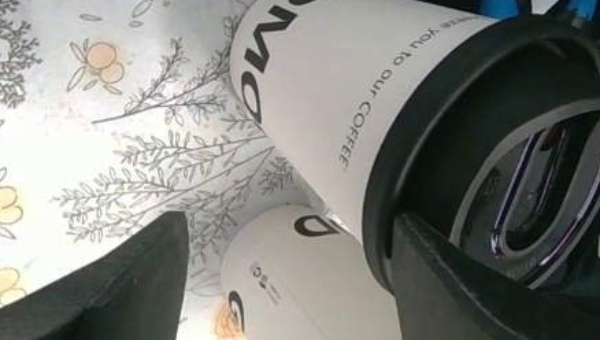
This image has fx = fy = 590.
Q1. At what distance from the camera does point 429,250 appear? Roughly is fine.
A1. 5 in

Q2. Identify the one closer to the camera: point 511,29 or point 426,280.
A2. point 426,280

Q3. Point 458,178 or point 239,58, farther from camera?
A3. point 239,58

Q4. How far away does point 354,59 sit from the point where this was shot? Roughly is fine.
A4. 6 in

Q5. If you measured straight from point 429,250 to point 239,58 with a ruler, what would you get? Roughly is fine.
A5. 5 in

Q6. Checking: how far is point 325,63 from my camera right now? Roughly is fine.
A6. 7 in

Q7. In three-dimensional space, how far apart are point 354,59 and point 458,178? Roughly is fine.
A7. 2 in

